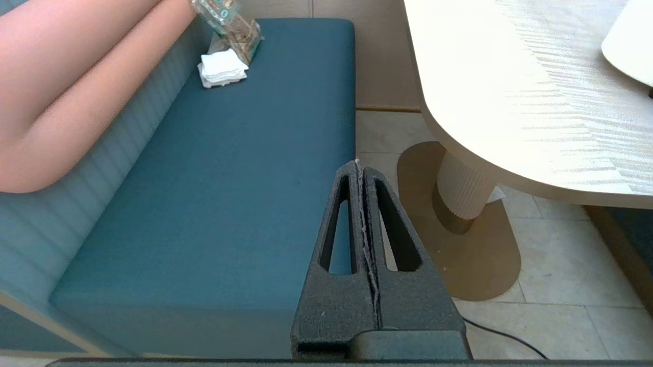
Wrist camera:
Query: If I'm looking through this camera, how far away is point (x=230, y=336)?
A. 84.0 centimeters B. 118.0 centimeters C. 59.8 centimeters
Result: C
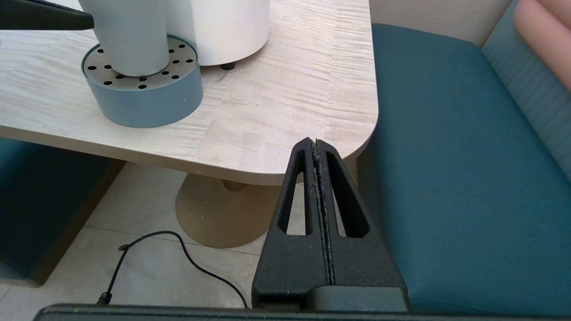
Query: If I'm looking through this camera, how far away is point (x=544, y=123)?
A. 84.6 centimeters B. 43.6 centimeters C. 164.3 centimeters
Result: A
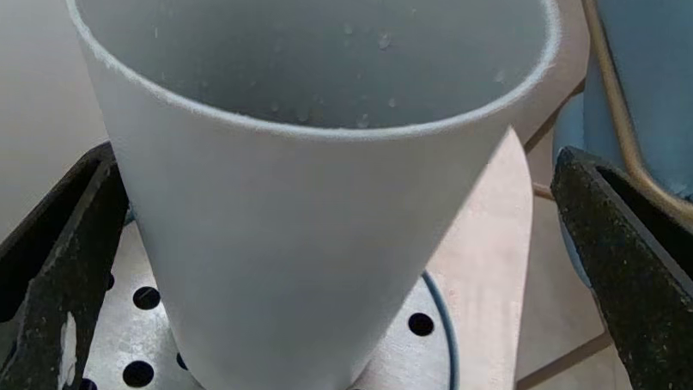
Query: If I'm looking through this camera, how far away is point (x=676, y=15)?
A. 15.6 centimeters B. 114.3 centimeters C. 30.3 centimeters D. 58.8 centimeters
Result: D
